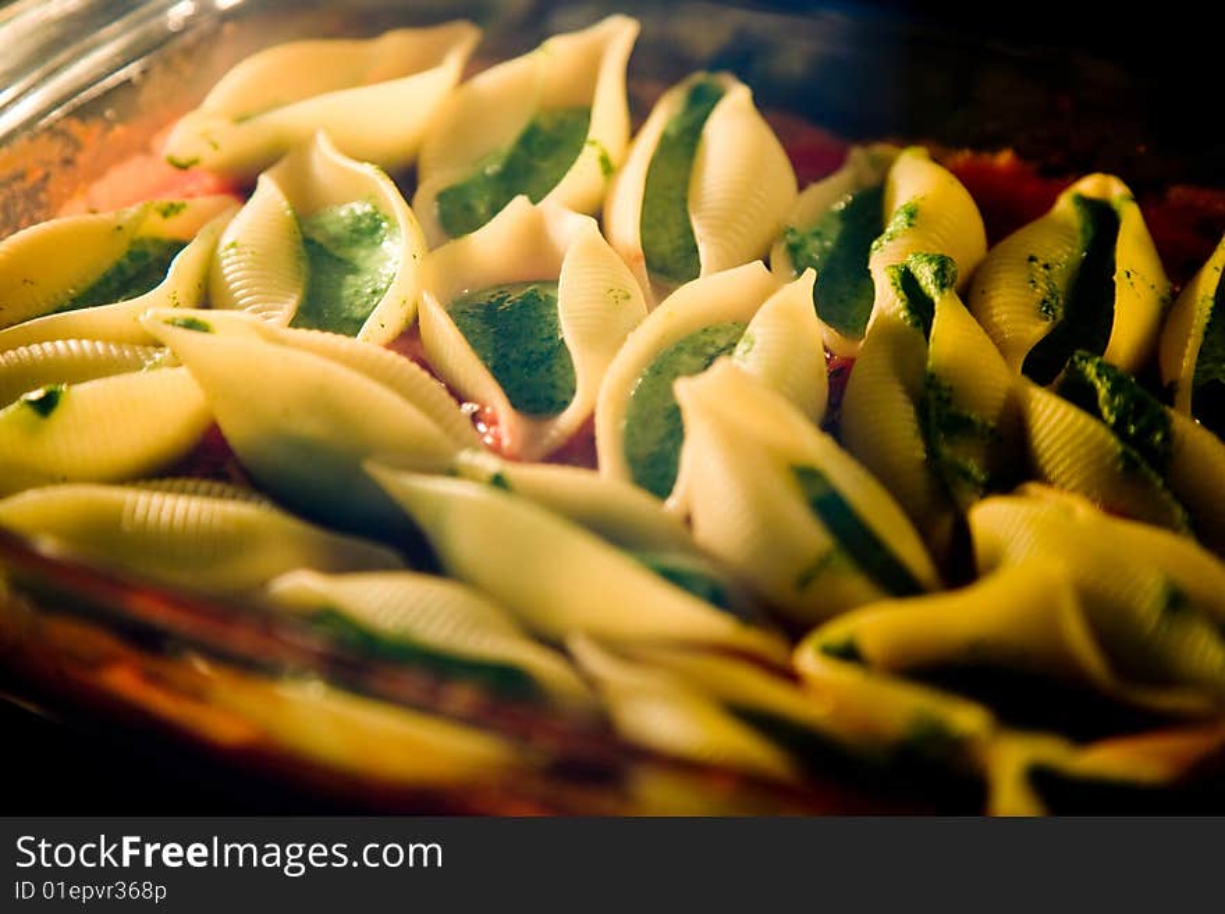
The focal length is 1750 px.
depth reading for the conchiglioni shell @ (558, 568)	24.0 cm
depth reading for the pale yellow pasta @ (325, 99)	32.4 cm
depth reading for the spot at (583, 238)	29.2 cm
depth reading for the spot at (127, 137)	33.9 cm
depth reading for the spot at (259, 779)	25.2 cm
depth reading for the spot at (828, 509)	24.4 cm
